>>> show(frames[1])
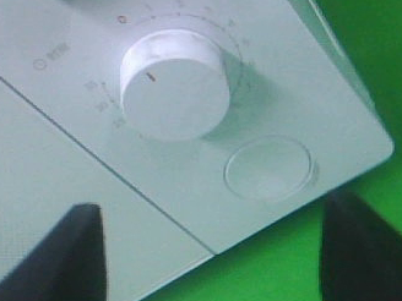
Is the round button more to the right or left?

Right.

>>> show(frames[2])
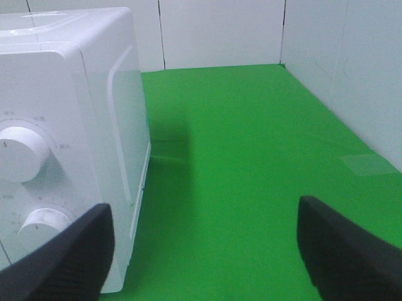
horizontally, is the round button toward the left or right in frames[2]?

Left.

